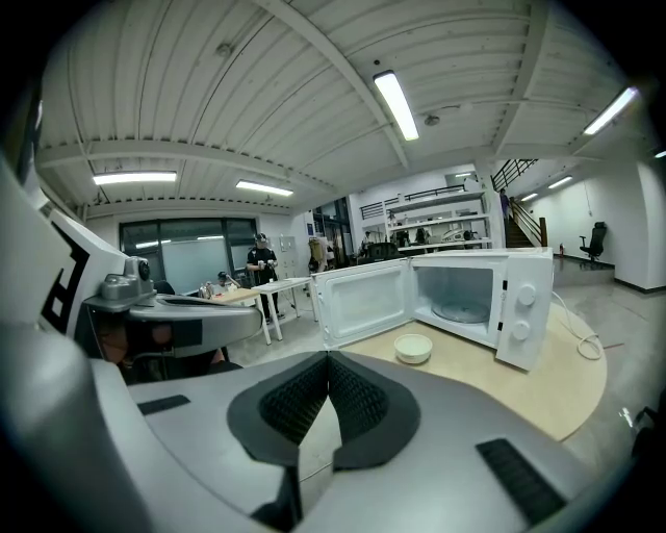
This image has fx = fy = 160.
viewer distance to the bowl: 36 cm.
